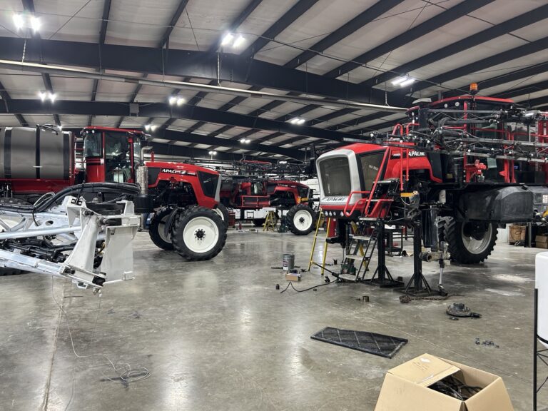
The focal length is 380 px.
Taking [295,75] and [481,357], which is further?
[295,75]

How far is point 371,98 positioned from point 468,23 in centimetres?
373

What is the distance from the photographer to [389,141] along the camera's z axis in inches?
179

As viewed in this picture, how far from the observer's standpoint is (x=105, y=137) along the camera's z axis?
7852 millimetres

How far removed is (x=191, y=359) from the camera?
2.98 metres

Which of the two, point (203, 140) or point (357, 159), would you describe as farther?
point (203, 140)

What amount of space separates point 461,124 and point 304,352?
4.15m

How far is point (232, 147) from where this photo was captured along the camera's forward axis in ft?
61.8

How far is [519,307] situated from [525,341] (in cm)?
129

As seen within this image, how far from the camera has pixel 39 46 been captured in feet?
24.8

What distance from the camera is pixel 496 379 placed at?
1.80 m

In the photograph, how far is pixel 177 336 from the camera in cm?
349

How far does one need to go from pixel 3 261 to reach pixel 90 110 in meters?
9.77

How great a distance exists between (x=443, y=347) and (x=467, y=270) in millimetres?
4240

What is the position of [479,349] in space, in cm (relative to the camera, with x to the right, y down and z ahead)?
(172, 121, 317)

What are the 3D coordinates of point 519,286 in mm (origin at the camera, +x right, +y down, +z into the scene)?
(3606, 1192, 5547)

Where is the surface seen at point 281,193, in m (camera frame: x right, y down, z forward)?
(0.34, -0.56, 16.92)

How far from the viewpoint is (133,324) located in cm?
383

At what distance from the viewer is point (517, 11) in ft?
22.4

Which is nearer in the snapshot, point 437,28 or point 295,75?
point 437,28

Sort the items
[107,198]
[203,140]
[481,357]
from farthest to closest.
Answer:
[203,140] > [107,198] > [481,357]

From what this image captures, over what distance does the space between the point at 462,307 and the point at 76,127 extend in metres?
16.4

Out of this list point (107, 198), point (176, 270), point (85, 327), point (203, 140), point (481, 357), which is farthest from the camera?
point (203, 140)
